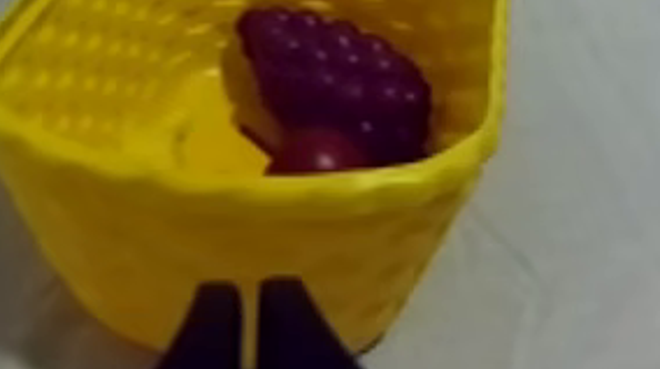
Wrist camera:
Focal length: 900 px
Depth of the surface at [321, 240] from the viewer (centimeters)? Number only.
26.7
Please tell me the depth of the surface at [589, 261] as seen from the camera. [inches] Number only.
14.9
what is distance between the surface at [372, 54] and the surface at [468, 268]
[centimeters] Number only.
10.4
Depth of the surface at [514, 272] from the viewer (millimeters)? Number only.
374
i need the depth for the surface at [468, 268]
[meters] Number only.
0.376
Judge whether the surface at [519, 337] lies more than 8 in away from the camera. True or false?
true
